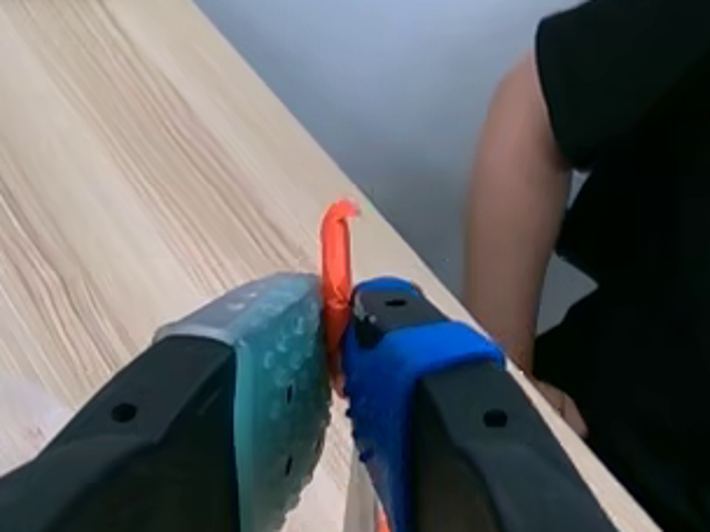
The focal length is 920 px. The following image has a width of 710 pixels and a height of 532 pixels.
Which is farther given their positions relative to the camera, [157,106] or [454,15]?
[454,15]

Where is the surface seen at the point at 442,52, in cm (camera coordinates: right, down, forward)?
(8.5, -20.4, 87.9)

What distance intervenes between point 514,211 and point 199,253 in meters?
0.272

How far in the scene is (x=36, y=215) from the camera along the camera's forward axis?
52.9cm

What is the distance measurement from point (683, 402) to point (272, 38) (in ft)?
1.672

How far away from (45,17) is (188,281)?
0.269 meters

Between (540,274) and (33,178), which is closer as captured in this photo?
(33,178)

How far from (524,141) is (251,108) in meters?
0.204

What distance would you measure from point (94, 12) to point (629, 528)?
0.519 metres

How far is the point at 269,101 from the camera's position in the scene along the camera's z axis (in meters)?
0.679

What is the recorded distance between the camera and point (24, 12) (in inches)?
26.27

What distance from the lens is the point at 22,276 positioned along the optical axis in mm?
494

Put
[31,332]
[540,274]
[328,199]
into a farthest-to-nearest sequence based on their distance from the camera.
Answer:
[540,274] → [328,199] → [31,332]

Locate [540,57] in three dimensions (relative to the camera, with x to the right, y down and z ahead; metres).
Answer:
(0.134, -0.151, 0.656)

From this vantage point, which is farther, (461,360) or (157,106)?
(157,106)

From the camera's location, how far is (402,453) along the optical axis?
10.5 centimetres

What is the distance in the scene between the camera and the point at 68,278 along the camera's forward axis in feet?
1.647

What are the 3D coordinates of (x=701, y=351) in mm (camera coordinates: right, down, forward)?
(251, 62, 643)

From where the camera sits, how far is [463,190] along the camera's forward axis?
38.38 inches

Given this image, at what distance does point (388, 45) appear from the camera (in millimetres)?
880

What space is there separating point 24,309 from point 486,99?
0.552 m

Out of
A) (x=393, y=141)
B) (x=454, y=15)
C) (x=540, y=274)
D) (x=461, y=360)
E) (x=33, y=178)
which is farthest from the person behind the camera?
(x=393, y=141)

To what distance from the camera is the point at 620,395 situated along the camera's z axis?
695 millimetres
